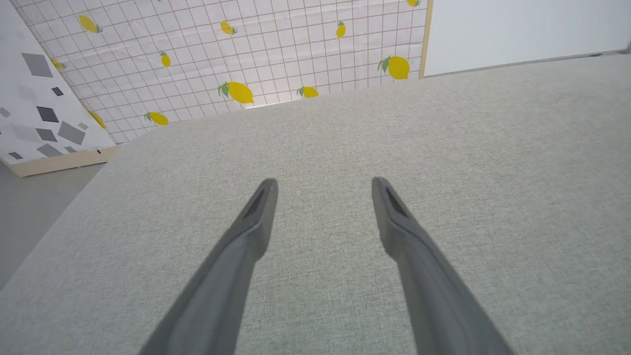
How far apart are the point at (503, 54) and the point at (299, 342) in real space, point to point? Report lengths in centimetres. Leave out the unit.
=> 142.3
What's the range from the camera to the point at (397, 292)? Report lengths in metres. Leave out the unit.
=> 0.158
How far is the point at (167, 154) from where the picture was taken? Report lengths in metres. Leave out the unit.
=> 0.333
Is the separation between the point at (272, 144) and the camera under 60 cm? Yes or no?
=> Yes.
